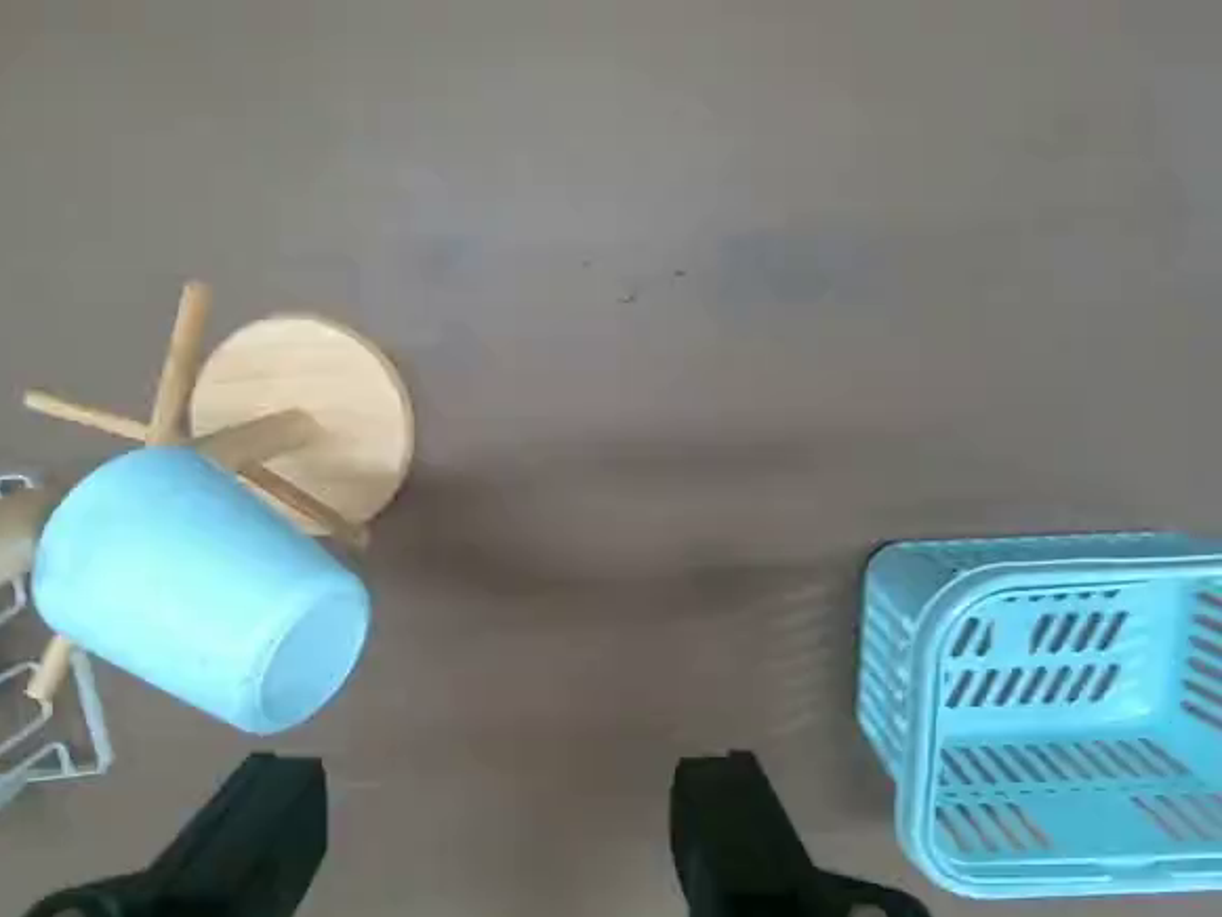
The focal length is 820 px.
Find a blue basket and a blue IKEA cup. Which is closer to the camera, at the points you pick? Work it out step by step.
Blue basket: pixel (1056, 707), depth ≈ 61.1 cm
Blue IKEA cup: pixel (198, 589), depth ≈ 24.2 cm
Compare the depths: 24.2 < 61.1
Closer to the camera: blue IKEA cup
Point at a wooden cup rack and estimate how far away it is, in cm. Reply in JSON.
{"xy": [303, 419], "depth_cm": 53.0}
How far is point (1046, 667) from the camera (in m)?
0.60
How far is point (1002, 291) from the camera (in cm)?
53.9
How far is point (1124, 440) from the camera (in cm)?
56.3
